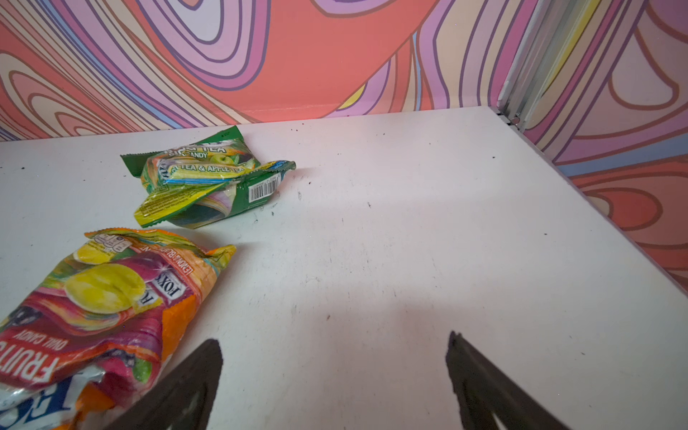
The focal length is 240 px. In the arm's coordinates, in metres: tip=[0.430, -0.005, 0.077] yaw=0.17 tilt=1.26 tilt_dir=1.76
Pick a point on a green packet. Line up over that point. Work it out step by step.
Green packet: at (204, 181)
Going straight down, the gripper lands at: (334, 392)
Offset right in the picture ≈ -0.097 m
Offset up in the picture ≈ 0.121 m
Picture right, in the arm's axes = (cos(yaw), sin(yaw)) = (cos(0.17), sin(0.17)) = (0.986, 0.169)
Picture up, in the arm's axes = (-sin(yaw), cos(yaw)) = (-0.169, 0.986)
Move = offset right · picture right + offset up · picture up = -0.097 · (0.986, 0.169) + 0.121 · (-0.169, 0.986) = (-0.116, 0.103) m
Goal = tip + move = (0.430, -0.005) + (-0.116, 0.103) = (0.314, 0.098) m
Length of the move = √((-0.116)² + 0.103²) = 0.155 m
Lined up already (within 0.02 m)? 0.155 ≥ 0.02, so no
